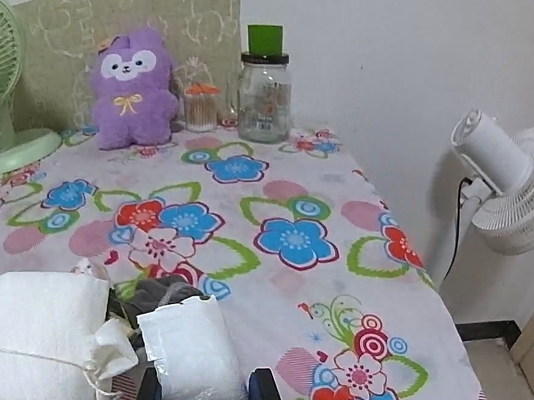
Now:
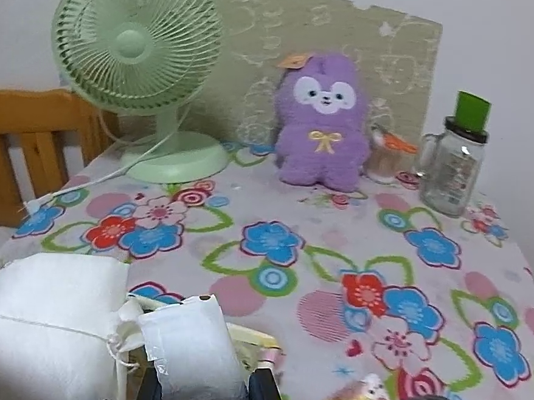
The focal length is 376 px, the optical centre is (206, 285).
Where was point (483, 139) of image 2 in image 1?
[284, 60]
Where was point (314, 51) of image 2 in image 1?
[123, 31]
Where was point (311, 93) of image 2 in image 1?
[114, 67]
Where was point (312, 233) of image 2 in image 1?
[108, 181]
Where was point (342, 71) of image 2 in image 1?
[146, 41]
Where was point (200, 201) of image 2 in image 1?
[24, 180]
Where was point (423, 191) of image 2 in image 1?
[242, 129]
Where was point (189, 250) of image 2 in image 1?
[2, 216]
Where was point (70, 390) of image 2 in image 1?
moved
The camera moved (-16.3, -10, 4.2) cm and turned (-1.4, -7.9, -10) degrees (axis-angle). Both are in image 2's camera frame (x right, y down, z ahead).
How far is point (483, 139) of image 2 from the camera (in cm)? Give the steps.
In image 1: (284, 60)
Lens distortion: too large to triangulate
Estimated depth ≈ 38.7 cm
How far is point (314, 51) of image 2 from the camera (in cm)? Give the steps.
In image 1: (123, 31)
Lens distortion: too large to triangulate
Estimated depth ≈ 49.9 cm
